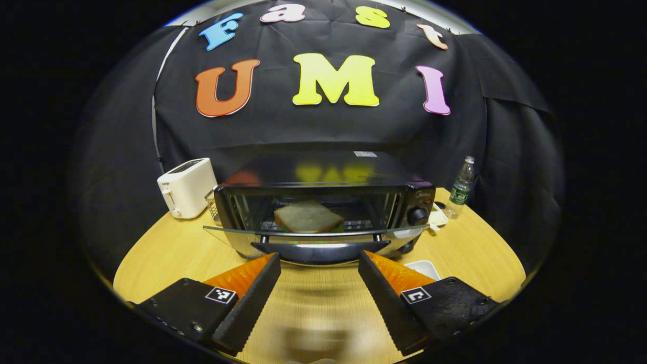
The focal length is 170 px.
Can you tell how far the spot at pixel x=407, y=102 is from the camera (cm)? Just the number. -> 58.5
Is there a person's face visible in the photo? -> No, there is not.
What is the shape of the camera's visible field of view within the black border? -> Roughly circular.
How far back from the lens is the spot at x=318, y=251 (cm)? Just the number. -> 15.2
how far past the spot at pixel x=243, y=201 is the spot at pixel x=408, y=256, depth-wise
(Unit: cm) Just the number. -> 4.6
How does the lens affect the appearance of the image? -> The wide-angle lens produces strong fisheye distortion, with dark edges surrounding the scene.
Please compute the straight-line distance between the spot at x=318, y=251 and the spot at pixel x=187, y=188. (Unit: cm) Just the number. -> 46.0
